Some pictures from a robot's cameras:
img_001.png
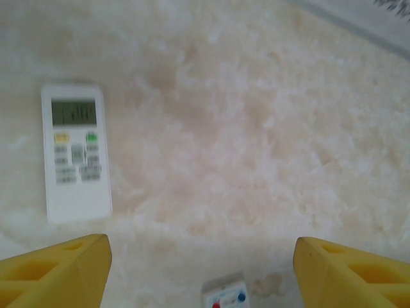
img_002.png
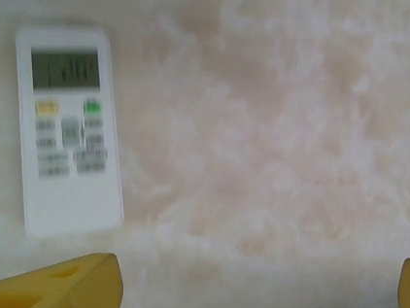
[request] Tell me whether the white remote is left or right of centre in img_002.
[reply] left
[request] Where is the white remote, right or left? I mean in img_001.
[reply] left
